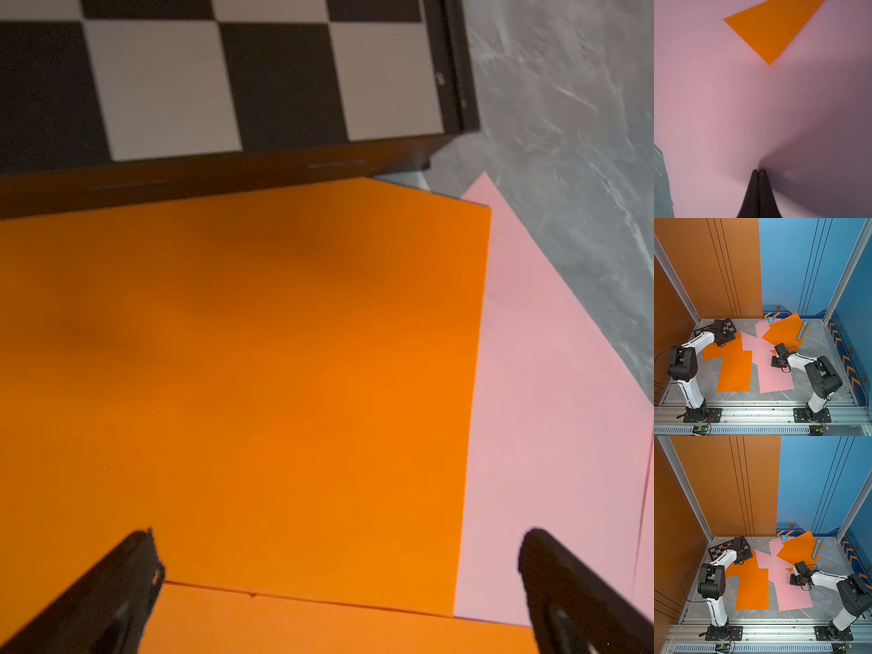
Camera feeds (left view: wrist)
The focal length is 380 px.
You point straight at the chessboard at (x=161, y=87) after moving 51 millimeters to the left and 98 millimeters up.
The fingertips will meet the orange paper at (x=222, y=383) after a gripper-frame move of 47 millimeters to the left, 4 millimeters up and 64 millimeters forward.
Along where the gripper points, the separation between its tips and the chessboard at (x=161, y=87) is 64 millimeters.
